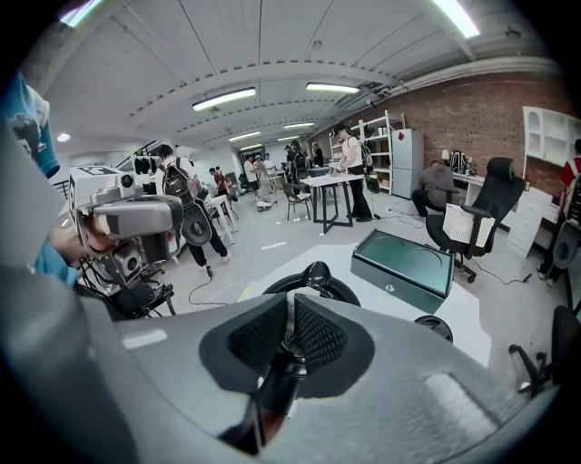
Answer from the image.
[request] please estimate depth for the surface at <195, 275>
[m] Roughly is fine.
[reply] approximately 1.7 meters
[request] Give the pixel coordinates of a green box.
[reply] <403, 263>
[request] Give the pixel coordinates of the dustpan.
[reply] not found
